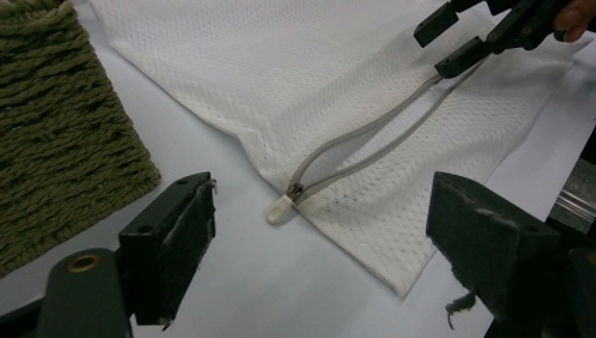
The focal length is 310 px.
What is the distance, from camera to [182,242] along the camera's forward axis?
7.6cm

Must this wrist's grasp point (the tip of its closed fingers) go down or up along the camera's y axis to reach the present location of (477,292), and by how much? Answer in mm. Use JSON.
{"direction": "down", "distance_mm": 24}

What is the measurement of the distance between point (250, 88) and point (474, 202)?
226 mm

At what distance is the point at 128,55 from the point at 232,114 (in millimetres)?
136

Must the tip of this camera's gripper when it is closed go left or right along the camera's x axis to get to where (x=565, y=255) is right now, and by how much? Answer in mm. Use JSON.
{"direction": "right", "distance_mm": 45}

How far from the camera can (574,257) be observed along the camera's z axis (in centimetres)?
6.0

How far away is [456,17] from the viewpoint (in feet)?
1.005

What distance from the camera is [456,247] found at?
84 millimetres

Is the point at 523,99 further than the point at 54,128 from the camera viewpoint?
Yes

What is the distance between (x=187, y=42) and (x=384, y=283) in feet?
0.969

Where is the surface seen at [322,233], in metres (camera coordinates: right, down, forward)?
(0.015, 0.040, 0.190)

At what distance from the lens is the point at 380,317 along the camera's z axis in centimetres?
16.0

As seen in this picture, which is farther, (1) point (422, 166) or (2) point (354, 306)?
(1) point (422, 166)

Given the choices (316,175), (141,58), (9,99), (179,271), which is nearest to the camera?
(179,271)

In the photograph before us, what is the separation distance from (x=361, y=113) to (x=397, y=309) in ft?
0.527

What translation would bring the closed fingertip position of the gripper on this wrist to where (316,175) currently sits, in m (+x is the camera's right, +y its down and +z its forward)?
(0.004, -0.003, 0.103)

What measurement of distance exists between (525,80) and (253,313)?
347 millimetres

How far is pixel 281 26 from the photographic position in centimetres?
35.6

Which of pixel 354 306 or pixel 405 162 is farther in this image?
pixel 405 162

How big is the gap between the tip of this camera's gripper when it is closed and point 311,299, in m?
0.080

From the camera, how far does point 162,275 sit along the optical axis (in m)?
0.067

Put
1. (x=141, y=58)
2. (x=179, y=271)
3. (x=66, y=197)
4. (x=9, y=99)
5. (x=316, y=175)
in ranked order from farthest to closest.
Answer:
1. (x=141, y=58)
2. (x=316, y=175)
3. (x=66, y=197)
4. (x=9, y=99)
5. (x=179, y=271)

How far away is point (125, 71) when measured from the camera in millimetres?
280

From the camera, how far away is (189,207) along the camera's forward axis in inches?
3.18

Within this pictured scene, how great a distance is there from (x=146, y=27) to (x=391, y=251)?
0.315 meters

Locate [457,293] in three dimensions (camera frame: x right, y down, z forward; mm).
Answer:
(90, 70, 172)

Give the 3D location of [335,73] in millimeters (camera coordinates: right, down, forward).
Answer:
(36, -93, 298)
